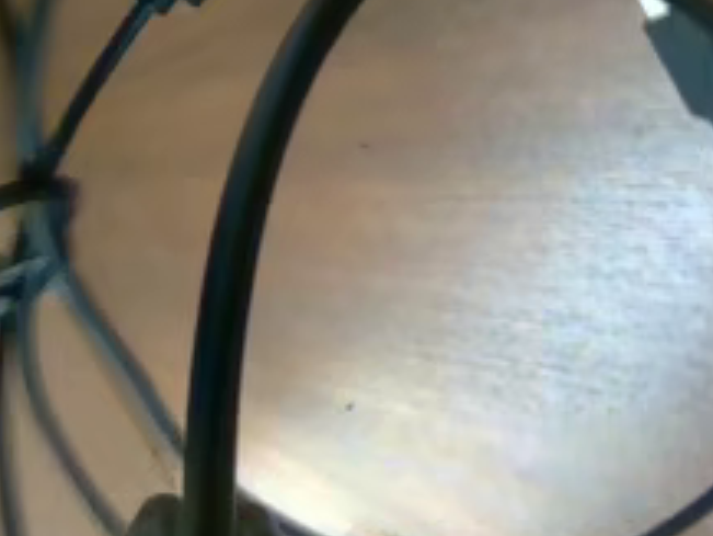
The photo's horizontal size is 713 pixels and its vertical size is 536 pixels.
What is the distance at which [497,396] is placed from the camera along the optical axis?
0.399 m

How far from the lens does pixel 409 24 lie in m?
0.307

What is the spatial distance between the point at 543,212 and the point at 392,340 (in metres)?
0.142

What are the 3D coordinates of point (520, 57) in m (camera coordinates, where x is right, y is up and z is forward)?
(0.042, 0.055, 0.280)

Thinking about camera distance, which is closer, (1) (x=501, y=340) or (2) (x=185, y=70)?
(1) (x=501, y=340)

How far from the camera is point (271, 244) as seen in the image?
0.481m

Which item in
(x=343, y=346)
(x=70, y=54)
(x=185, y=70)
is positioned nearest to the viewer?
(x=185, y=70)

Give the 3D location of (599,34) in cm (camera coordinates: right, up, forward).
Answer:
(5.6, 5.5, 25.4)

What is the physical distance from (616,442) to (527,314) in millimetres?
49

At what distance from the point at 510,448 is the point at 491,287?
8.2 centimetres

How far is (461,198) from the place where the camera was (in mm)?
341

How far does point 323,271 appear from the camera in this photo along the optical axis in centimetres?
45.5

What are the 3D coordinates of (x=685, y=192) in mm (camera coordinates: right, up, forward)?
(77, 19, 266)

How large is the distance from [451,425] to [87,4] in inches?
10.08

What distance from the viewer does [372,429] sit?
1.695ft

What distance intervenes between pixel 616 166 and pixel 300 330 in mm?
262

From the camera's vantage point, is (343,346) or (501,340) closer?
(501,340)

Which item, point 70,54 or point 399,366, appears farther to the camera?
point 70,54

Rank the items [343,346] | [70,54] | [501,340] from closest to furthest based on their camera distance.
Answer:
[501,340]
[343,346]
[70,54]

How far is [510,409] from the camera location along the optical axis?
1.309 feet

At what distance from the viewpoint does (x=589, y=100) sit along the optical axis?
0.889ft

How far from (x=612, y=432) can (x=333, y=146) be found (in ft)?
0.435

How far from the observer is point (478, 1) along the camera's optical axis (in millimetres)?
279
